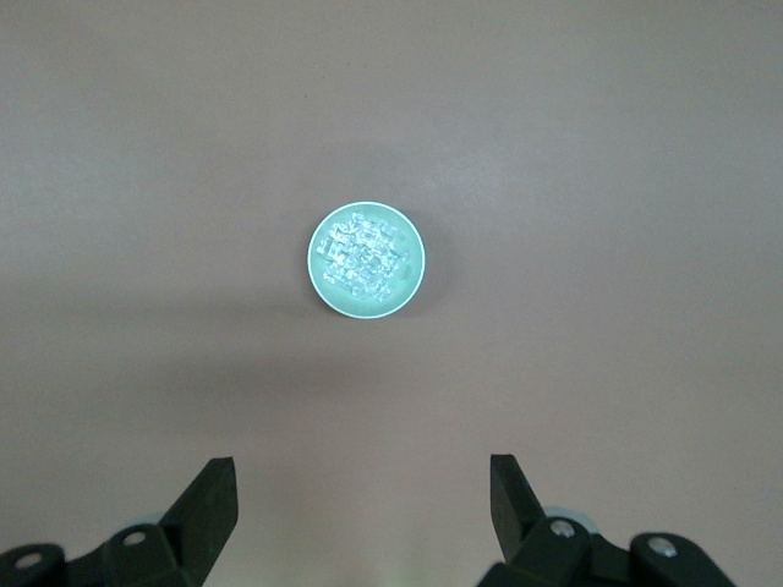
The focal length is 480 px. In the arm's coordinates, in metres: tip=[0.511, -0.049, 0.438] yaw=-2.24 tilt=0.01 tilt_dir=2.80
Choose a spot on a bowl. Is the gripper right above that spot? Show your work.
Bowl: pixel (365, 251)
Spot straight below the gripper: (381, 302)
Gap right in the image ≈ -0.019 m
Gap up in the image ≈ 0.063 m
Image right, in the arm's axes = (cos(yaw), sin(yaw)) = (cos(-2.24), sin(-2.24)) = (-0.620, -0.784)
Image up, in the arm's axes = (-sin(yaw), cos(yaw)) = (0.784, -0.620)
Move = gap right × image right + gap up × image up = -0.019 × (-0.620, -0.784) + 0.063 × (0.784, -0.620) = (0.061, -0.024) m
New position = tip + move = (0.511, -0.049) + (0.061, -0.024) = (0.572, -0.073) m
Distance to move = √(0.061² + (-0.024)²) = 0.066 m
Lined up (within 0.02 m)? 0.066 ≥ 0.02, so no
